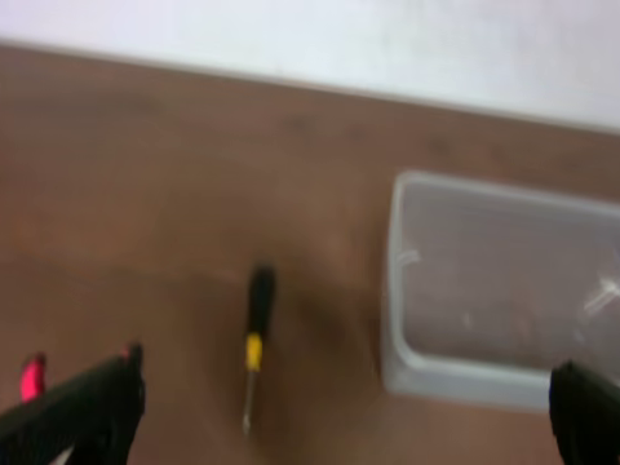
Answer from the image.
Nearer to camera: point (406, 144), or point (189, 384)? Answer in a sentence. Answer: Between point (406, 144) and point (189, 384), the lens is nearest to point (189, 384).
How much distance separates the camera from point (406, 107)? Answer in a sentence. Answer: Point (406, 107) is at a depth of 617 millimetres.
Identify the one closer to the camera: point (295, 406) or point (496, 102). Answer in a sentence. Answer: For point (295, 406) versus point (496, 102), closer to the camera is point (295, 406).
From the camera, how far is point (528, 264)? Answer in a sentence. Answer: Point (528, 264) has a depth from the camera of 454 millimetres.
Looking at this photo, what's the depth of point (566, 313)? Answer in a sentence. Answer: The photo places point (566, 313) at a depth of 418 millimetres.
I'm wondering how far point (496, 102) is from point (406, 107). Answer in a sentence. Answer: Point (406, 107) and point (496, 102) sit about 142 millimetres from each other.
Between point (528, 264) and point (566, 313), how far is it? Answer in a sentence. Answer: Between point (566, 313) and point (528, 264), the distance is 65 millimetres.
